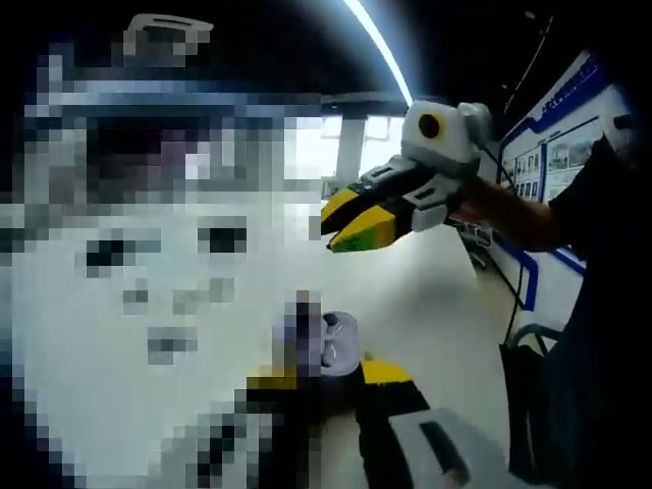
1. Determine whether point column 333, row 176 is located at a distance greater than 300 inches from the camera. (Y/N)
N
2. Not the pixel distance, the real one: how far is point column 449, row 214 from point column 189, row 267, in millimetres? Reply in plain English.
Straight-line distance, point column 449, row 214 to point column 189, row 267: 283 millimetres.
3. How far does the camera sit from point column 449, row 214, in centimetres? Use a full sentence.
The camera is separated from point column 449, row 214 by 16.5 centimetres.
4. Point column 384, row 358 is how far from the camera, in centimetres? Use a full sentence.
The range from the camera to point column 384, row 358 is 13.3 centimetres.
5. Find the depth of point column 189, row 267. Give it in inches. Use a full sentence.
In this image, the depth of point column 189, row 267 is roughly 8.6 inches.
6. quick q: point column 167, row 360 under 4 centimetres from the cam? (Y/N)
N
